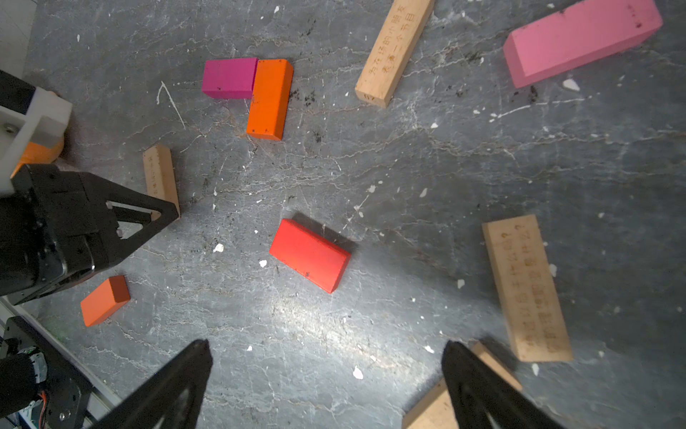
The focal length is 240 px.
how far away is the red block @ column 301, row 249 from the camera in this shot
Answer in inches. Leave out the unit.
7.3
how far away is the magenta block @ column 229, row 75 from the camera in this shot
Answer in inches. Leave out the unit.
8.6
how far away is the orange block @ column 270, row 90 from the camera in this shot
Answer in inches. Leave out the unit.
8.0
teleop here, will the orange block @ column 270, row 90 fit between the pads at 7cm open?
yes
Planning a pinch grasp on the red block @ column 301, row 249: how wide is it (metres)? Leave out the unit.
0.031
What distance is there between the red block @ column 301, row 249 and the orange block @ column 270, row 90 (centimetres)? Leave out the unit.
12.7
